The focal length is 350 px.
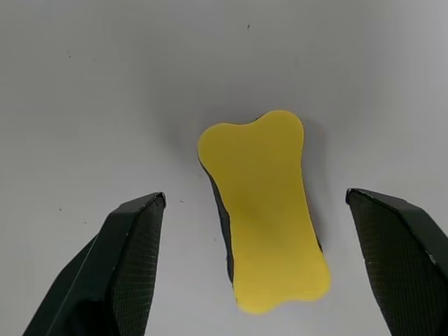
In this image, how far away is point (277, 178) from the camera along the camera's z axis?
121 mm

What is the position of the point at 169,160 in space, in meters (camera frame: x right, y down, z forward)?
(-0.020, -0.003, 0.128)

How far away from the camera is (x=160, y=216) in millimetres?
98

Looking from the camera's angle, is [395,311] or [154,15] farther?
[154,15]

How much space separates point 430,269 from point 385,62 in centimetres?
8.5

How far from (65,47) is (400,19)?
0.391ft

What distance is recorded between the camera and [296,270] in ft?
0.407

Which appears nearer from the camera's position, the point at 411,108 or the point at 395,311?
the point at 395,311

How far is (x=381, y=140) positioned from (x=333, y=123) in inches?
0.78

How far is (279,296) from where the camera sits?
123 millimetres

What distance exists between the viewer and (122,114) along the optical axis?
126mm

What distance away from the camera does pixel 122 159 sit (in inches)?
5.05

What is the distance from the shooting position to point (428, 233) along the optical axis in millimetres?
71

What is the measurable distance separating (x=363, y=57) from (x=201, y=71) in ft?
0.190

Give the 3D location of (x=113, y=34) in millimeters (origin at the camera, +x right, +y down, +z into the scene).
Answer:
(-38, -46, 120)

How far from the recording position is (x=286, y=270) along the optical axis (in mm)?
124

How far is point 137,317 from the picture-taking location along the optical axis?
0.074 m

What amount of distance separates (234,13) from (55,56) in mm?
65

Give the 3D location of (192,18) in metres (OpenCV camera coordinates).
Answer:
(-0.011, -0.051, 0.119)

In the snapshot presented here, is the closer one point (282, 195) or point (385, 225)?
point (385, 225)

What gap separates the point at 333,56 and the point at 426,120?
4.4cm
